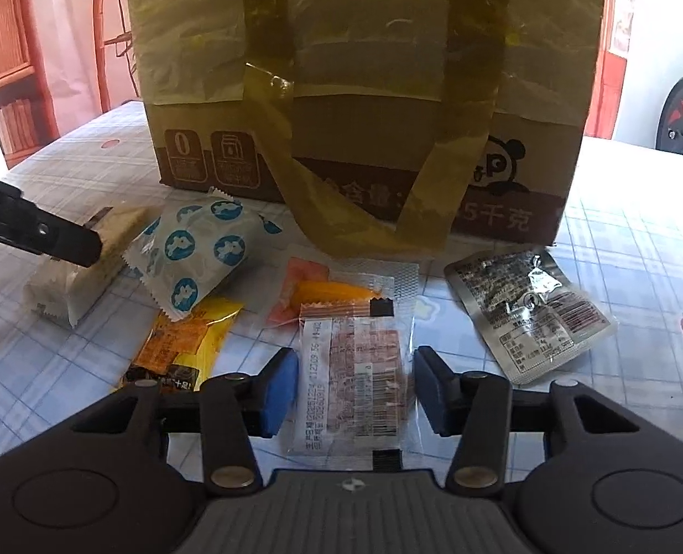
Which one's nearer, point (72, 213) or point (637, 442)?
Point (637, 442).
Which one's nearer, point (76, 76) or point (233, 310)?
Point (233, 310).
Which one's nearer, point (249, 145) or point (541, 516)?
Point (541, 516).
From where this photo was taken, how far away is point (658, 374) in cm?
Roughly 14.7cm.
